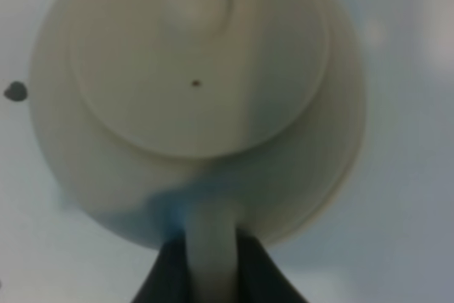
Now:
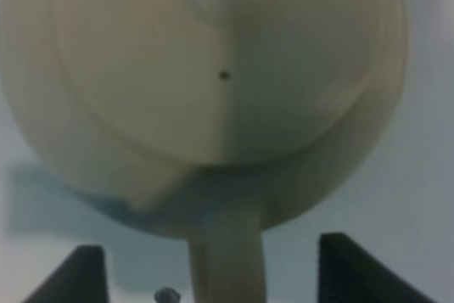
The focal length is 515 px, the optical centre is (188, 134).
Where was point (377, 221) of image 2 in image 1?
[351, 249]
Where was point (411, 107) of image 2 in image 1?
[377, 151]
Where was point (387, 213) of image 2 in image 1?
[359, 241]
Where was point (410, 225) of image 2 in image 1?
[379, 252]
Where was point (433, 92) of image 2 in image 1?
[395, 138]
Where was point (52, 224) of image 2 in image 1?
[75, 250]
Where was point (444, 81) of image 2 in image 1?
[404, 129]
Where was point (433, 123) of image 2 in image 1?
[396, 165]
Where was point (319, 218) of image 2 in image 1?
[301, 246]
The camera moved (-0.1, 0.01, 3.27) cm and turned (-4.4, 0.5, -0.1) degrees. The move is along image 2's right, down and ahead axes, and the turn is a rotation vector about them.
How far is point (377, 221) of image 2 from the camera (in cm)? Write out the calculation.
Match in image 1: (351, 249)
Lens distortion: small
With the camera's turn undone = (351, 249) rotated by (4.4, -0.5, 0.1) degrees = (344, 208)
Shift in x = 344 − 377 = -33 px
Pixels from centre = 344 − 188 = 156 px
Depth = (focal length × move right − pixels from centre × move ahead) ÷ shift = (515 × (-0.1) − 156 × 3.27) ÷ (-33) = (-51.5 − 510.12) ÷ (-33) = -561.62 ÷ (-33) = 17.0 cm
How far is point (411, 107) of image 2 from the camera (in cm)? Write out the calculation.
Match in image 1: (377, 151)
Lens distortion: small
With the camera's turn undone = (377, 151) rotated by (4.4, -0.5, 0.1) degrees = (372, 112)
Shift in x = 372 − 411 = -39 px
Pixels from centre = 372 − 188 = 184 px
Depth = (focal length × move right − pixels from centre × move ahead) ÷ shift = (515 × (-0.1) − 184 × 3.27) ÷ (-39) = (-51.5 − 601.68) ÷ (-39) = -653.18 ÷ (-39) = 16.7 cm
